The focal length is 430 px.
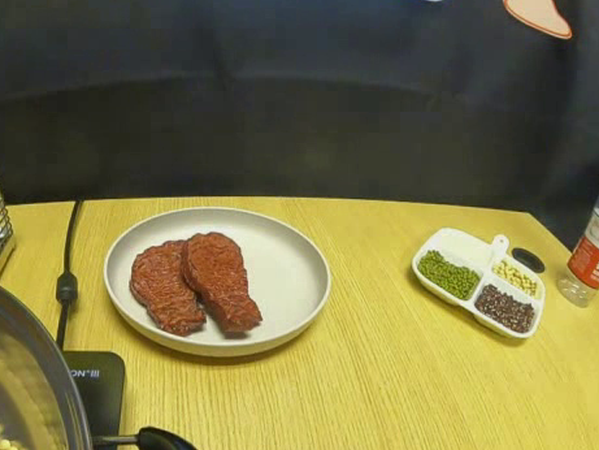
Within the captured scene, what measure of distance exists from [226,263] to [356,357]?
153 millimetres

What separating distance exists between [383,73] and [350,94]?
66 millimetres

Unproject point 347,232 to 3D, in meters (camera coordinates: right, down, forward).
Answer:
(0.061, 0.008, 0.524)

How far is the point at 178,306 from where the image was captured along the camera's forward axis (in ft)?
1.063

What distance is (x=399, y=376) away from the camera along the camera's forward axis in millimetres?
326

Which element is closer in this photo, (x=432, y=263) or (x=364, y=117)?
(x=432, y=263)

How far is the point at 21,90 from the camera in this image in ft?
1.436

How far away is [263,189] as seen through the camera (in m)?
0.599

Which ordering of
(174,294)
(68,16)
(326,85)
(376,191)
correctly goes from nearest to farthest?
1. (174,294)
2. (68,16)
3. (326,85)
4. (376,191)

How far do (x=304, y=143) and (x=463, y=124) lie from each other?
0.904ft

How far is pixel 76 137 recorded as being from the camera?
19.35 inches

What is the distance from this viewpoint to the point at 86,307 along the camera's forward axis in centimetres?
31.8

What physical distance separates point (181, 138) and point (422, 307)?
14.83 inches

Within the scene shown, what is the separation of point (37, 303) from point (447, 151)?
2.034 ft

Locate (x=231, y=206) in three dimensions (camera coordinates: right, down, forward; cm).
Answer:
(-8.6, -2.7, 53.6)

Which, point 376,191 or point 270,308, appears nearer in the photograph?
point 270,308

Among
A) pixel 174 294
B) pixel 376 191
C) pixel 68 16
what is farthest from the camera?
pixel 376 191

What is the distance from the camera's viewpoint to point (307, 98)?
0.551 meters

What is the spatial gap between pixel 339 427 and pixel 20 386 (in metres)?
0.221

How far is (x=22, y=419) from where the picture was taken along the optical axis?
0.138 meters

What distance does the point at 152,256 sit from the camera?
0.366m

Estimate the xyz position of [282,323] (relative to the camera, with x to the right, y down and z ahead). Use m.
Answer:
(-0.012, 0.094, 0.352)
